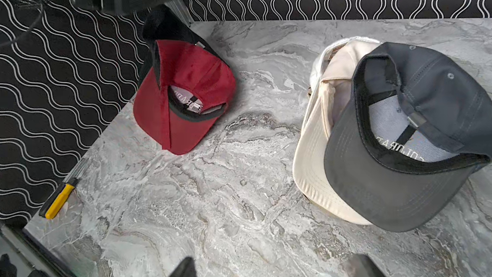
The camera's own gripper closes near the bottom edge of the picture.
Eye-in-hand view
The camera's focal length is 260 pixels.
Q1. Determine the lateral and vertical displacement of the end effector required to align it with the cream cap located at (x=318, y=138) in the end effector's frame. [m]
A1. 0.057 to the right / 0.096 down

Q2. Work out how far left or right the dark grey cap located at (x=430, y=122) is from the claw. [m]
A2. 0.217 to the right

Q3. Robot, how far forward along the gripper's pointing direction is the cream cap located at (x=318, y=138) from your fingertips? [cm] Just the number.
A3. 26.3

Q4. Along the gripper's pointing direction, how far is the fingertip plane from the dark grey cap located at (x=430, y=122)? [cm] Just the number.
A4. 26.9

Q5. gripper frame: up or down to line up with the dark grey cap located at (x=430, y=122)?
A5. down

